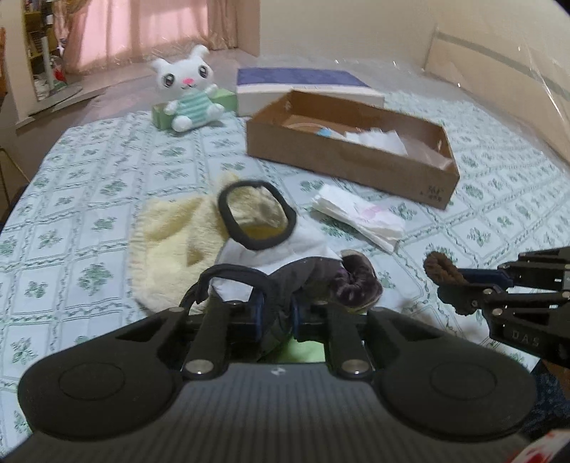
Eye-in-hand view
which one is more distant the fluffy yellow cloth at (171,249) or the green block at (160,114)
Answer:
The green block, it's more distant.
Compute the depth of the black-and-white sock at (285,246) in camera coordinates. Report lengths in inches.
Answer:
Roughly 8.9 inches.
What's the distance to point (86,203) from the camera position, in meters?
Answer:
Estimated at 0.333 meters.
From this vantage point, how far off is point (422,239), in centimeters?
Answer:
I'd say 30.8 centimeters.
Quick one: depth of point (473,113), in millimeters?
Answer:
Depth: 798 millimeters.
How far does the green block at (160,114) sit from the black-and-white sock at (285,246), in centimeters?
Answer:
I'd say 45.8 centimeters.
